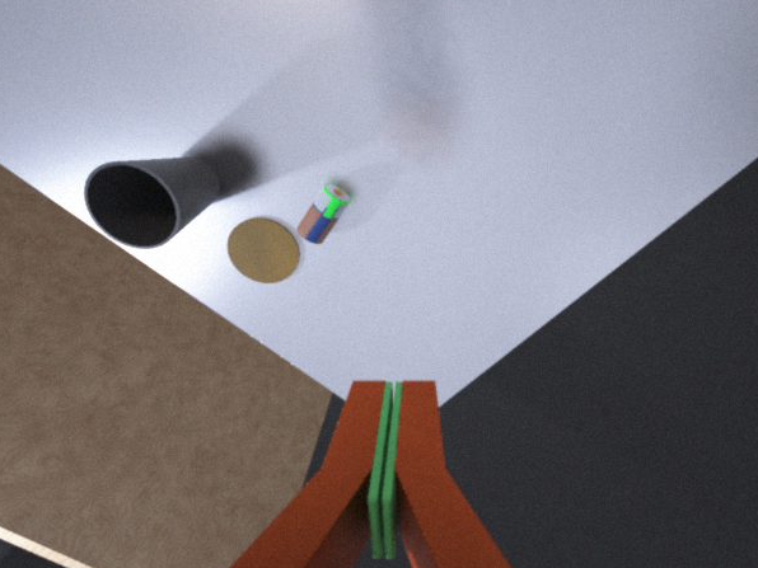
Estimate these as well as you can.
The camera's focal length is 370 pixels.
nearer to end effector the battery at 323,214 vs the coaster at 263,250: battery
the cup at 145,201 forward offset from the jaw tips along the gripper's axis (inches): 11.3
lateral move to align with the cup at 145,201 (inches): left: 11.2
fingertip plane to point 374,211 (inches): 12.8
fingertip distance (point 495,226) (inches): 13.5
